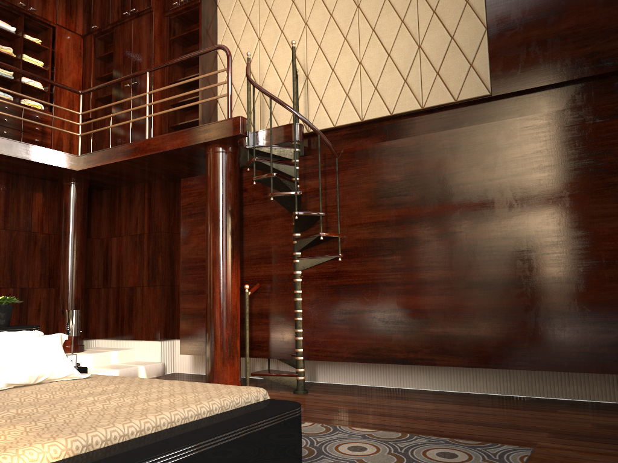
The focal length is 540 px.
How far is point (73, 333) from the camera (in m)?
3.67
